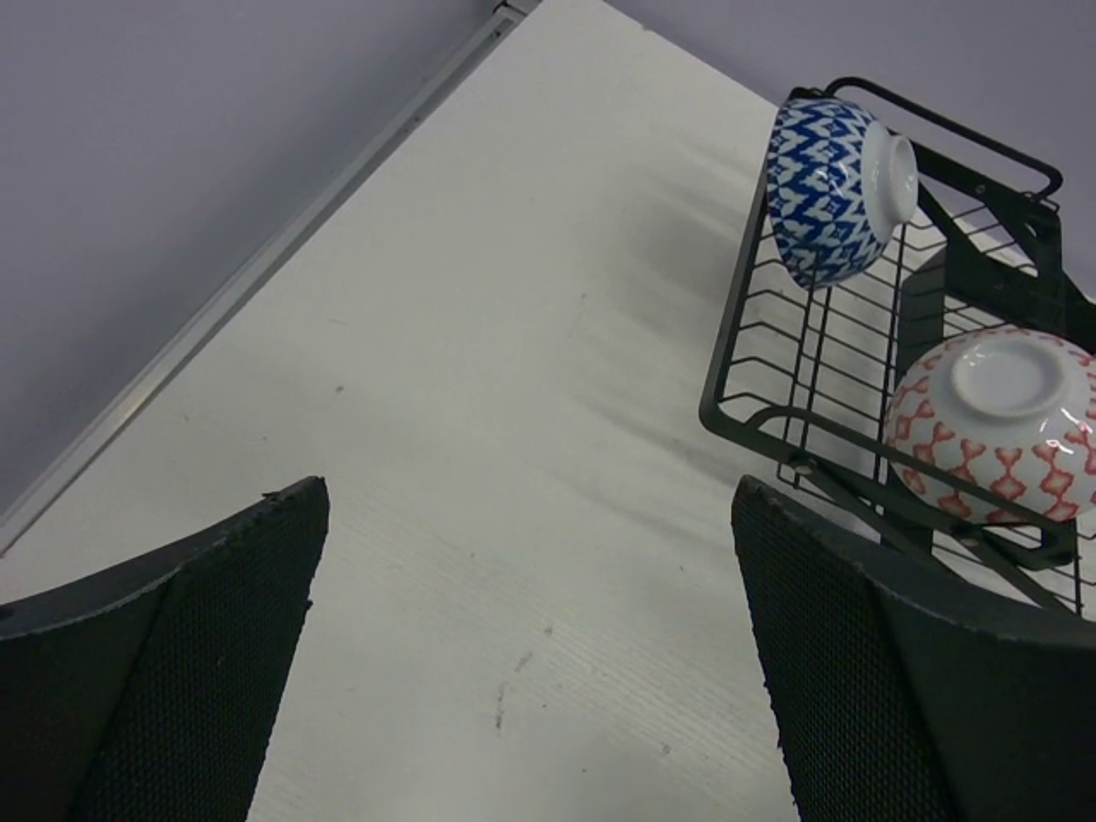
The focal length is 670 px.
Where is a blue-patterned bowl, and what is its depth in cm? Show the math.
Pixel: (843, 175)
Edge pixels: (842, 101), (842, 279)
Span in the image = 279 - 101 = 178 px
Real span ≈ 9.8 cm
Depth = focal length * real span / span in the image = 670 * 9.8 / 178 = 36.9 cm
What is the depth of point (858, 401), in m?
0.504
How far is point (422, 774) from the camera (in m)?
0.344
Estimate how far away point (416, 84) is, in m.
0.560
